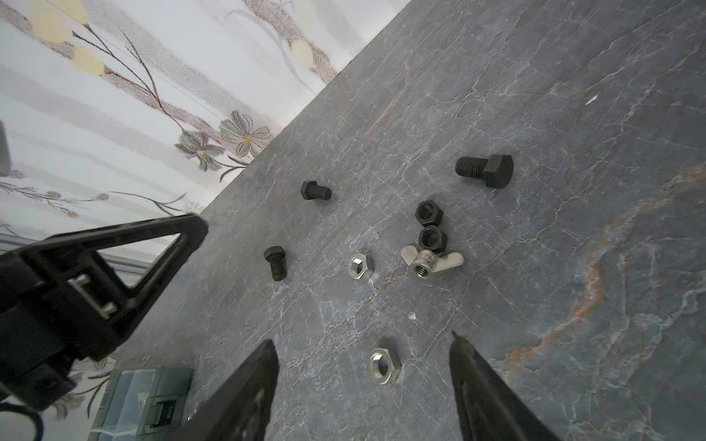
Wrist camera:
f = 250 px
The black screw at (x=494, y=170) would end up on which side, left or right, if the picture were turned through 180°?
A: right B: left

B

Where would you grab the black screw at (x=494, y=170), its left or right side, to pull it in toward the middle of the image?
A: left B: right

A

